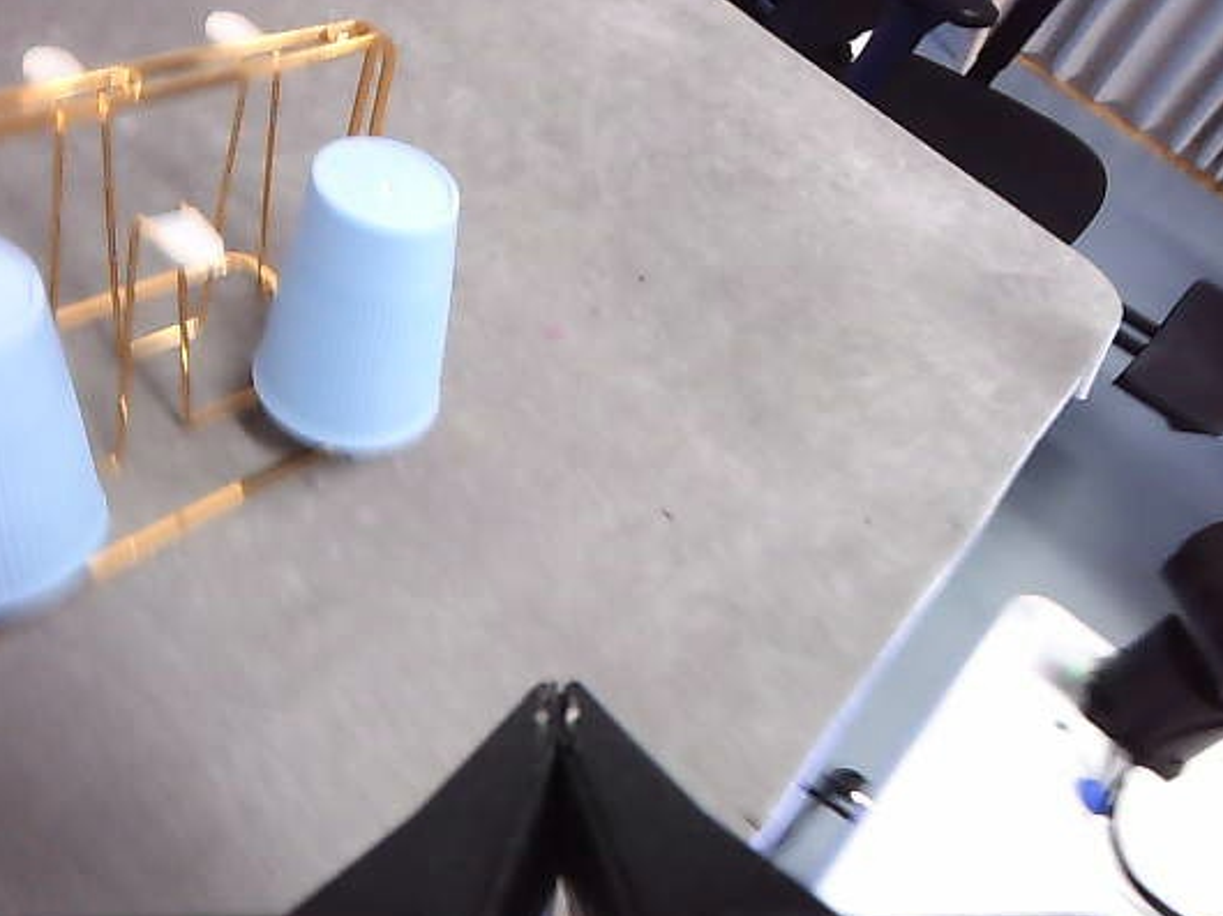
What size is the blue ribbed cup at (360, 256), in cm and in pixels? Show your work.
Real size ≈ 13.1 cm
Opposite edges: (340, 450), (373, 136)
Size in the image = √((373 − 340)² + (450 − 136)²) = 316 px
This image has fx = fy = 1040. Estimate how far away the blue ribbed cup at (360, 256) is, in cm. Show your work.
Depth = focal length × real size / size in the image = 1040 × 13.1 / 316 = 43.1 cm
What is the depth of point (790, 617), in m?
0.51
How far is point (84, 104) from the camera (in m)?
0.36
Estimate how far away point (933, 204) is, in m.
0.78
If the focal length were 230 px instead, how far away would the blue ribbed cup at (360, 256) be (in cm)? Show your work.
Depth = focal length × real size / size in the image = 230 × 13.1 / 316 = 9.5 cm
